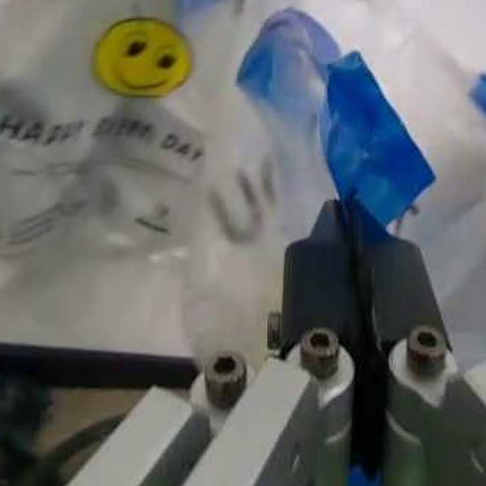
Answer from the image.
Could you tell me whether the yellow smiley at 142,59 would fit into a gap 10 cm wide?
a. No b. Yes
b
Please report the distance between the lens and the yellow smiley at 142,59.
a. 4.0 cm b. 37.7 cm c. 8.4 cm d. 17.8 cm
b
